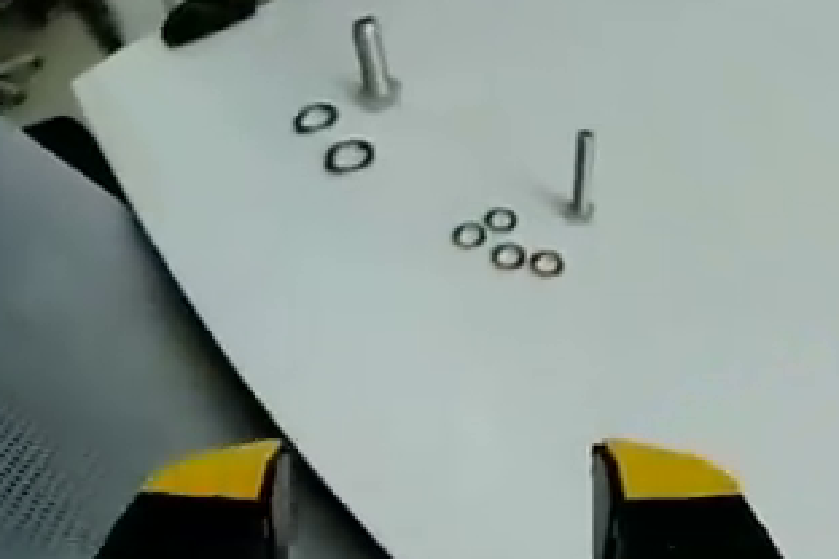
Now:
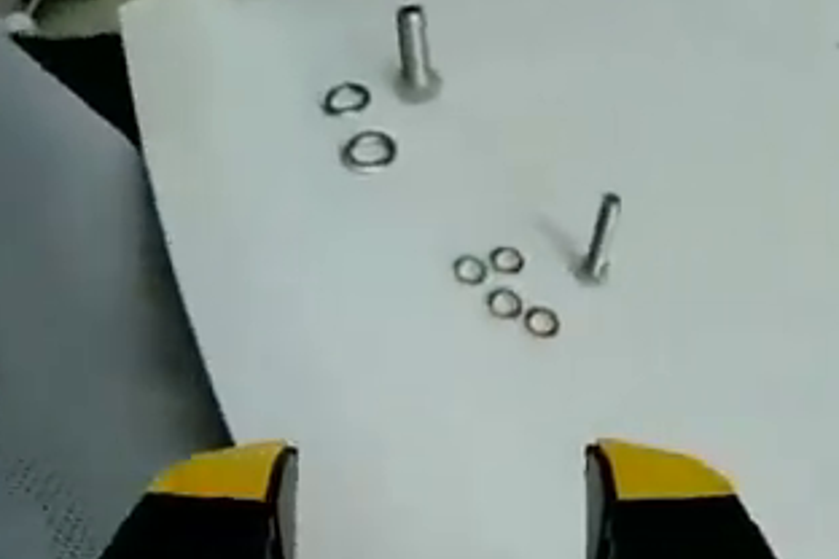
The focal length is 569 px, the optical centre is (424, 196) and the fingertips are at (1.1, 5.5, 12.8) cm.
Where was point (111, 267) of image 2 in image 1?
[126, 309]
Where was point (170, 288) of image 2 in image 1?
[188, 319]
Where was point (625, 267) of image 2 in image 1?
[607, 204]
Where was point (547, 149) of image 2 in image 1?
[512, 123]
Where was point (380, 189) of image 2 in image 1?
[365, 187]
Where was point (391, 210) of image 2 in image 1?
[379, 203]
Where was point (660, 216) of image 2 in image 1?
[627, 157]
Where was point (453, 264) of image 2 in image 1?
[452, 234]
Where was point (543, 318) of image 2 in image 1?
[548, 259]
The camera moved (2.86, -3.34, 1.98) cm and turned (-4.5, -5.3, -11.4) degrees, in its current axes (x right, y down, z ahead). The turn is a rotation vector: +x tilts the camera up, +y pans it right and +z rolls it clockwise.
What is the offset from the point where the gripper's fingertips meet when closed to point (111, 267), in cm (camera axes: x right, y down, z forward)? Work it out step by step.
Same point in image 1: (126, 309)
Lens distortion: significant, but it mostly cancels in the depth
Without the rotation = (126, 309) rotated by (4.5, 5.3, 11.4) degrees = (181, 207)
Shift in x = 181 - 111 = 70 px
Pixels from centre = 181 - 424 = -243 px
Depth = (focal length × move right - pixels from centre × move ahead) / shift = (569 × 2.86 - (-243) × 1.98) / 70 = (1627.34 - (-481.14)) / 70 = 2108.48 / 70 = 30.1 cm
Right of the camera ≈ -18.7 cm
Down from the camera ≈ 4.2 cm
Offset = (right, down, depth) - fingertips = (-18.7, 4.2, 30.1) - (1.1, 5.5, 12.8) = (-19.8, -1.3, 17.3) cm
Between the fingers? no
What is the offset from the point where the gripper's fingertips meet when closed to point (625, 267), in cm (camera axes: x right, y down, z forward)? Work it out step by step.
Same point in image 1: (607, 204)
Lens distortion: small
Without the rotation = (607, 204) rotated by (4.5, 5.3, 11.4) degrees = (666, 202)
Shift in y = 202 - 267 = -65 px
Pixels from centre = 202 - 196 = 6 px
Depth = (focal length × move down - pixels from centre × move ahead) / shift = (569 × (-3.34) - 6 × 1.98) / (-65) = (-1900.46 - 11.88) / (-65) = -1912.34 / (-65) = 29.4 cm
Right of the camera ≈ 10.9 cm
Down from the camera ≈ 3.9 cm
Offset = (right, down, depth) - fingertips = (10.9, 3.9, 29.4) - (1.1, 5.5, 12.8) = (9.8, -1.6, 16.6) cm
Between the fingers? no
